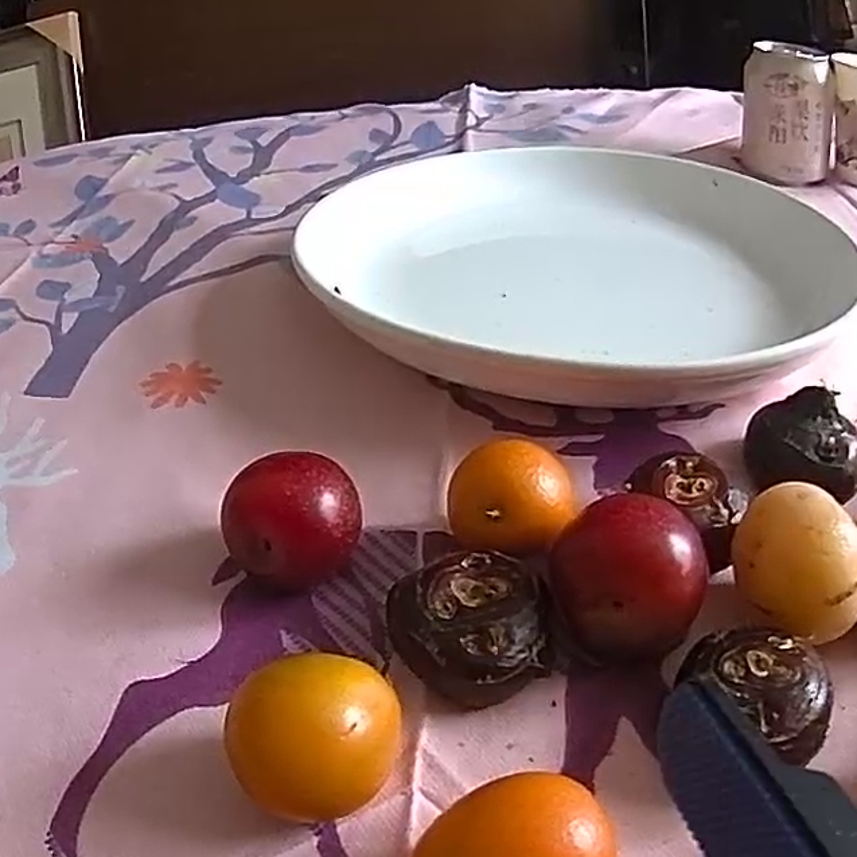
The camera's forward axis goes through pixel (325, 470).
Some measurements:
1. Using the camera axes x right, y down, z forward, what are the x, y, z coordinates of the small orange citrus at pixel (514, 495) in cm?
[5.2, 1.0, 21.7]
